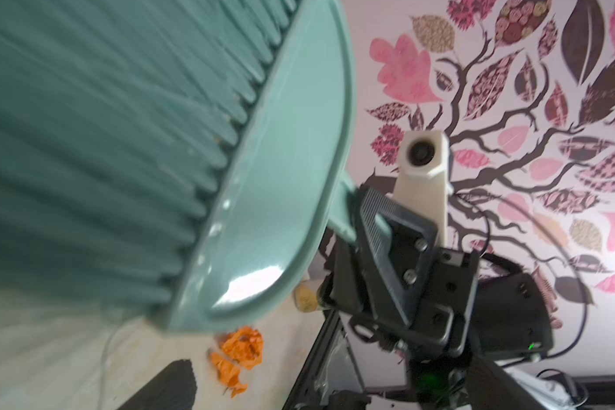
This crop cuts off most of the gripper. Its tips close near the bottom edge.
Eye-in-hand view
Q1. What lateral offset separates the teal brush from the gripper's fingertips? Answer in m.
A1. Left 0.037 m.

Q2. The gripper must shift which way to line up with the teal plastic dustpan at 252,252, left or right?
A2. Left.

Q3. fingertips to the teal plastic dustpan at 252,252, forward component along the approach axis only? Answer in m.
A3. 0.014 m.

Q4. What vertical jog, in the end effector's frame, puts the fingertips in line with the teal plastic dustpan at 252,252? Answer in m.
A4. Up 0.036 m.

